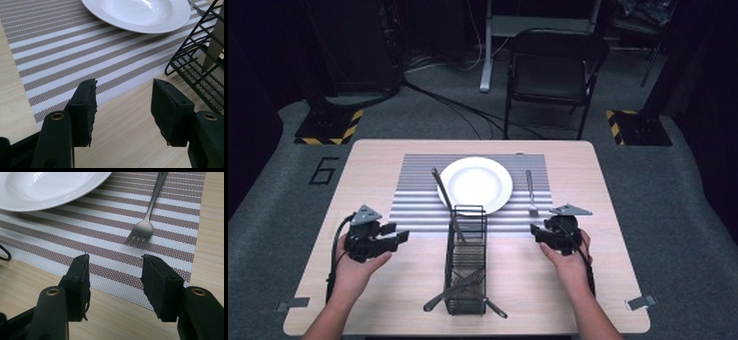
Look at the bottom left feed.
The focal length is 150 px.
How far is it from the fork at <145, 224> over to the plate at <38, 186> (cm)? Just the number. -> 19.0
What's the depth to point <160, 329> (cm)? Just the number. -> 13.0
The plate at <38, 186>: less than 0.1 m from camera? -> nope
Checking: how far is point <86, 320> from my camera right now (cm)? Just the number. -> 12.9
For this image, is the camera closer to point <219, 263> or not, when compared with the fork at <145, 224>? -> yep
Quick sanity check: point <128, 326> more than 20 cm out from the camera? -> nope
